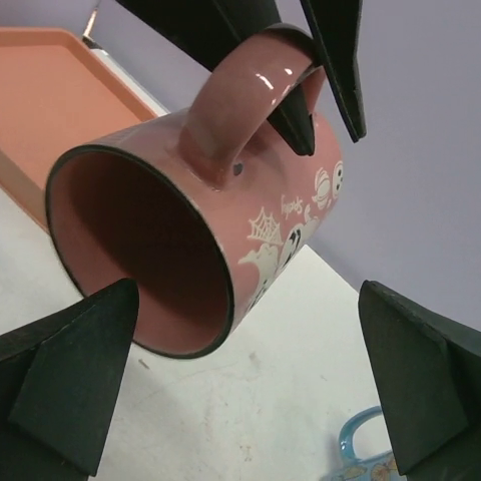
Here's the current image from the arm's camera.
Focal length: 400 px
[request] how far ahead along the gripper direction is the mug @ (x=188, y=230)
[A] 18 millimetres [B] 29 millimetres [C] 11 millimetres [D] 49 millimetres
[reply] D
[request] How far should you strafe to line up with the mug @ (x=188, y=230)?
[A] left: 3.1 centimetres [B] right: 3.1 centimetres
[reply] A
